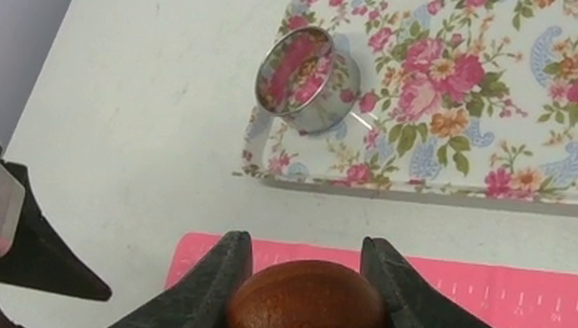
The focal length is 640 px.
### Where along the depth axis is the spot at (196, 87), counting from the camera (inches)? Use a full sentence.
From the viewpoint of this photo, the spot at (196, 87) is 22.7 inches away.

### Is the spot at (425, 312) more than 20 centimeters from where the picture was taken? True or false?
false

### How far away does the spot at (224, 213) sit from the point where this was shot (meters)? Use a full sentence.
From where the picture was taken, the spot at (224, 213) is about 0.491 meters away.

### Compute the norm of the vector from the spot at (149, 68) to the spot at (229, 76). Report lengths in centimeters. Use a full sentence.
The vector from the spot at (149, 68) to the spot at (229, 76) has a length of 12.2 centimeters.

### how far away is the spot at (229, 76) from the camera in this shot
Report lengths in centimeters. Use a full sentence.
From the viewpoint of this photo, the spot at (229, 76) is 55.1 centimeters away.

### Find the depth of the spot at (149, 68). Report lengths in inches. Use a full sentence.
Seen from the camera, the spot at (149, 68) lies at a depth of 25.1 inches.

